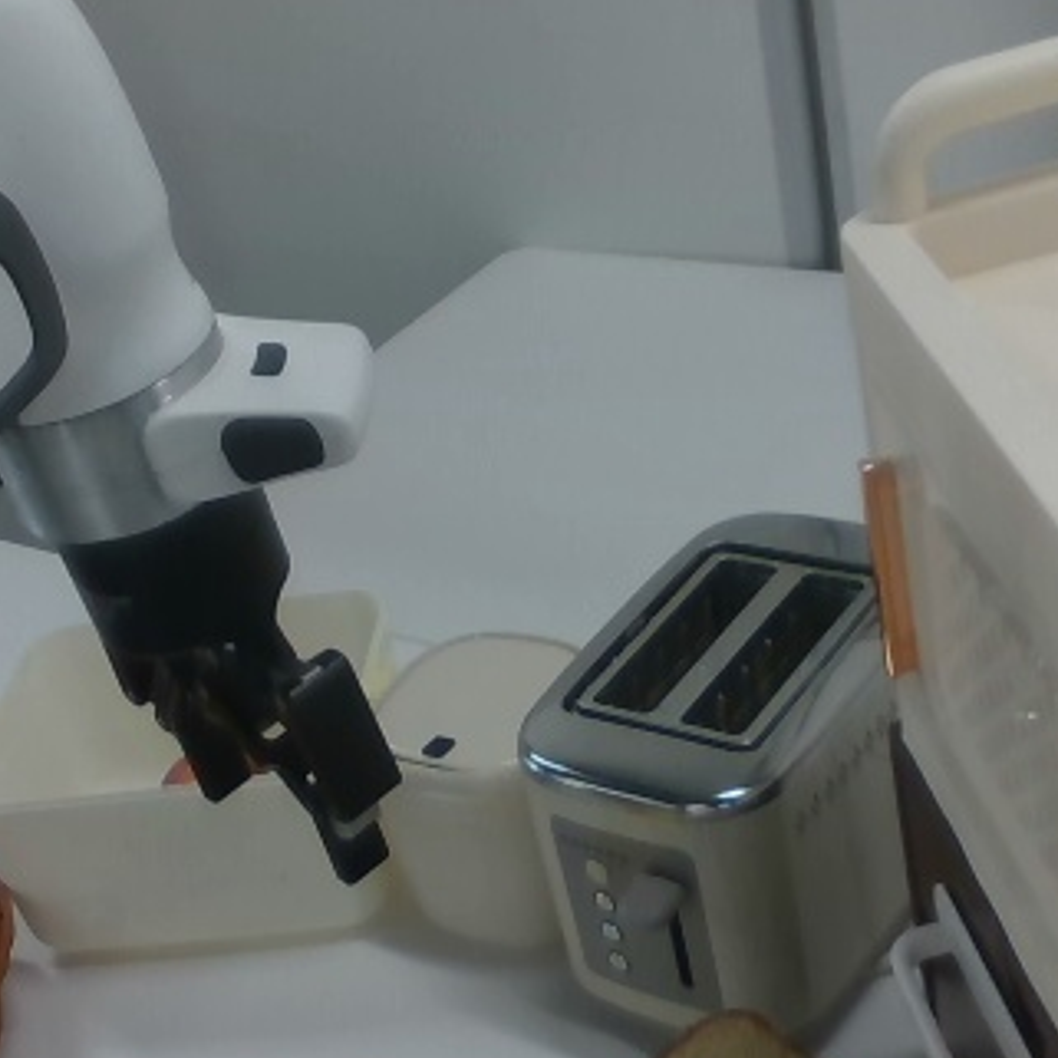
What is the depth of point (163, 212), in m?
0.64
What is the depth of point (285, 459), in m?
0.65
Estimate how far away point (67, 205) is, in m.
0.60
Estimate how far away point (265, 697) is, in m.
0.71
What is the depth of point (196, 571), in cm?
67.8
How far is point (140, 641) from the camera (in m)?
0.69
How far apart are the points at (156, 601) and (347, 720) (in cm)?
7.8
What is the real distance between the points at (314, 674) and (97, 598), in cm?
8.0
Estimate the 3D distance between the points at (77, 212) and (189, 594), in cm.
14.1
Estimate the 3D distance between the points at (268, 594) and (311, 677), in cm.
3.6
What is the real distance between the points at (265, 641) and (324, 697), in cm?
3.3
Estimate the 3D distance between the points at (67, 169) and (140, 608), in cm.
15.6
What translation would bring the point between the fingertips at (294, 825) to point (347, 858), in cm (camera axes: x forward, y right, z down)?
-4.6, 2.3, 0.8
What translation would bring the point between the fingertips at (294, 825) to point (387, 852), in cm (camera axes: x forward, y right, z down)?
-4.4, 3.8, 0.5
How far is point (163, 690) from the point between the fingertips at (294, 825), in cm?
7.9
